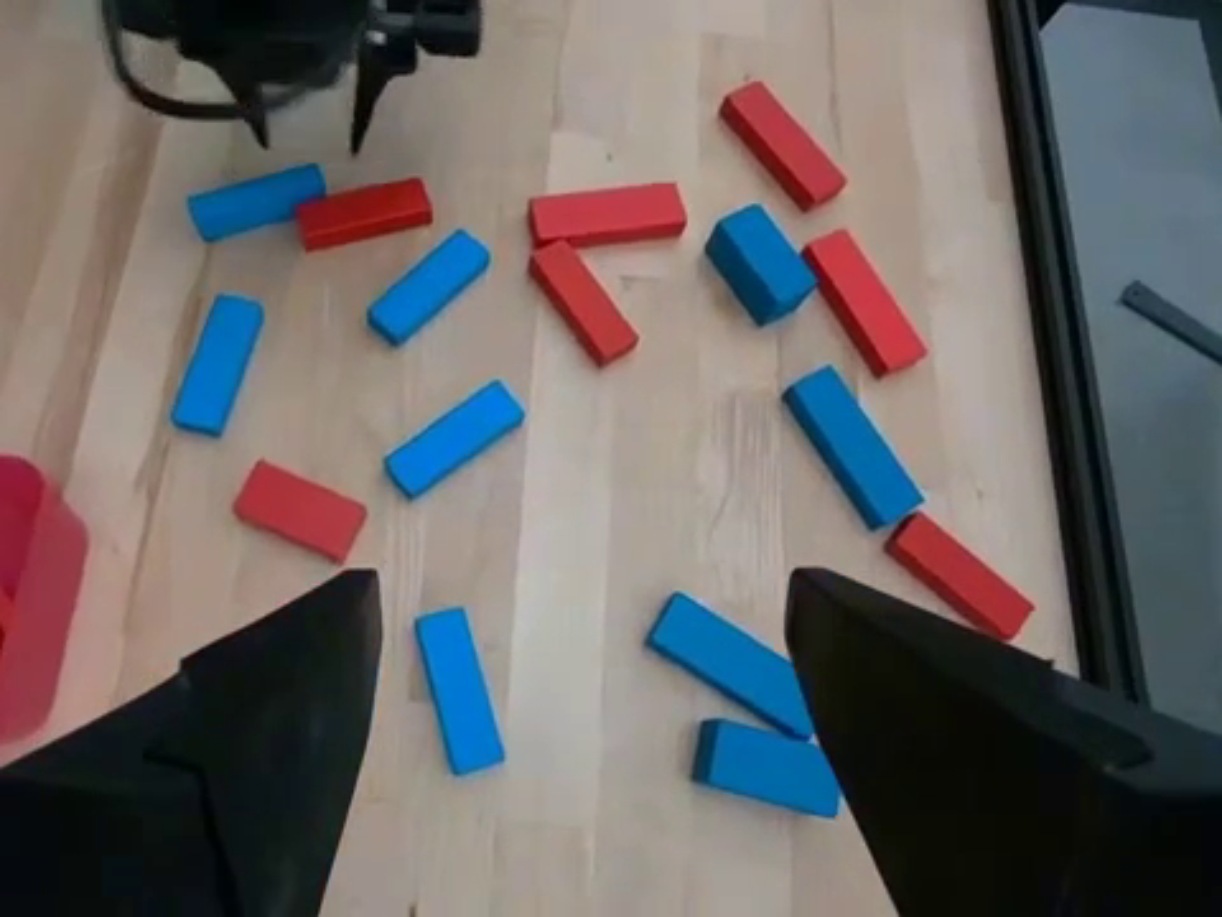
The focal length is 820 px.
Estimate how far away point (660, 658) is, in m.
0.414
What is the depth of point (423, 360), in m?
0.456
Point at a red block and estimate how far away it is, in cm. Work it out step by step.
Location: (795, 161)
Edges: (734, 90), (829, 200)
Size in the image = √((829 − 734)² + (200 − 90)²) = 145 px
Physical size ≈ 9.4 cm
Depth = focal length × physical size / size in the image = 820 × 9.4 / 145 = 53.2 cm
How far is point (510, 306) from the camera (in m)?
0.471
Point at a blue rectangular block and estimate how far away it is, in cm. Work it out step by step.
Location: (454, 676)
Edges: (438, 611), (479, 769)
Size in the image = √((479 − 438)² + (769 − 611)²) = 163 px
Physical size ≈ 7.5 cm
Depth = focal length × physical size / size in the image = 820 × 7.5 / 163 = 37.7 cm
